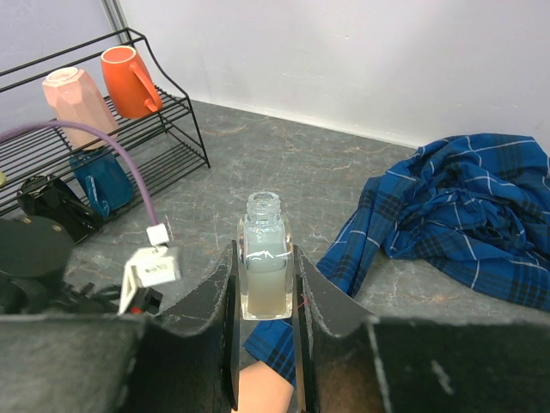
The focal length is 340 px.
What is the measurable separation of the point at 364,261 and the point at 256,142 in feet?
1.326

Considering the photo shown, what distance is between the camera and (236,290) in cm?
11.7

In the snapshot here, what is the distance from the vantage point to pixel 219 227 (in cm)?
60.7

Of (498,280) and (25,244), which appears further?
(498,280)

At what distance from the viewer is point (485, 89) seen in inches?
23.84

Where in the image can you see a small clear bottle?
[265,267]

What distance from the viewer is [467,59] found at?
58.7cm

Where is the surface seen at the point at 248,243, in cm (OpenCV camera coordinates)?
(-0.9, 1.3, 12.3)

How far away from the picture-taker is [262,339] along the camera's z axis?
1.365 ft

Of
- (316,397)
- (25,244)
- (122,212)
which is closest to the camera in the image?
(316,397)

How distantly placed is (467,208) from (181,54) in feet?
2.515

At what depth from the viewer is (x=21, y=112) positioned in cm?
74.3

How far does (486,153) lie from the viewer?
0.564 m

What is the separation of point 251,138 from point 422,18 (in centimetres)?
40.9

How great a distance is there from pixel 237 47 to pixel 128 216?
1.510ft

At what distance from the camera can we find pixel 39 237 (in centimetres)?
26.3

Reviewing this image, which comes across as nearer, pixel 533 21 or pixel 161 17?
pixel 533 21

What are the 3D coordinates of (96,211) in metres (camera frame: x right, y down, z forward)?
(-0.306, 0.007, 0.579)
